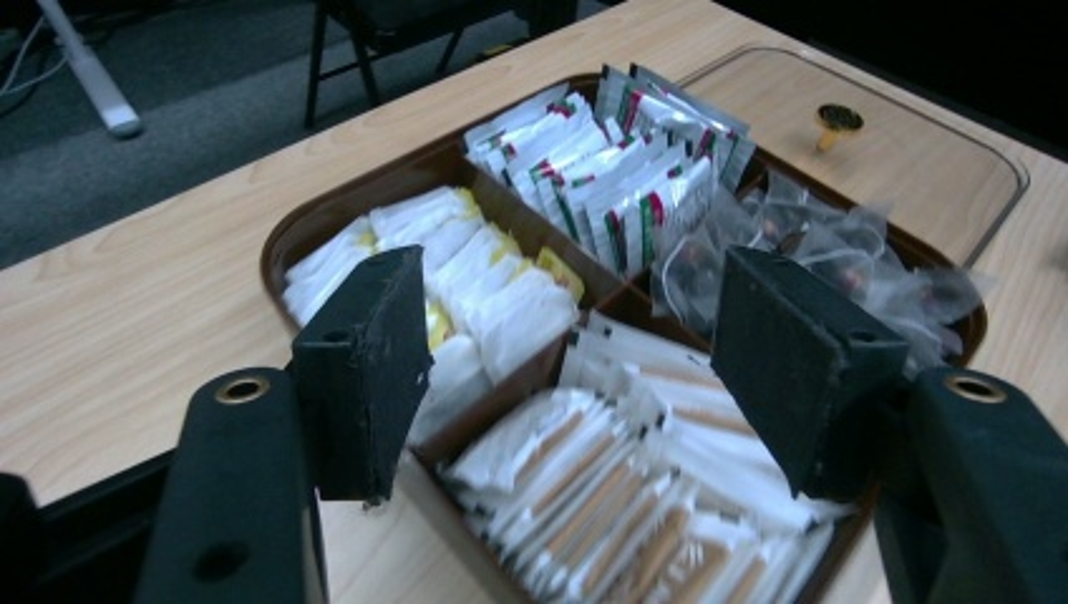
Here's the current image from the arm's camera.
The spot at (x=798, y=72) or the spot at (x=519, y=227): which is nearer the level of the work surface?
spot at (x=798, y=72)
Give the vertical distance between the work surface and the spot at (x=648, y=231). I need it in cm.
5.9
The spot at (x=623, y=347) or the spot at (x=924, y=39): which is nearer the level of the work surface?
spot at (x=924, y=39)
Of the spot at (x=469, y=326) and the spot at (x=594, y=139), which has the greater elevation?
spot at (x=594, y=139)
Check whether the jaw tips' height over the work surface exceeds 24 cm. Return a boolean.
false
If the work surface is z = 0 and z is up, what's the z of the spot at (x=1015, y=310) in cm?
0.0
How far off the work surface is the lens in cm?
24.4
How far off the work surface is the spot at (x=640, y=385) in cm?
5.2
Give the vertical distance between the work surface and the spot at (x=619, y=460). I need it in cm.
5.1
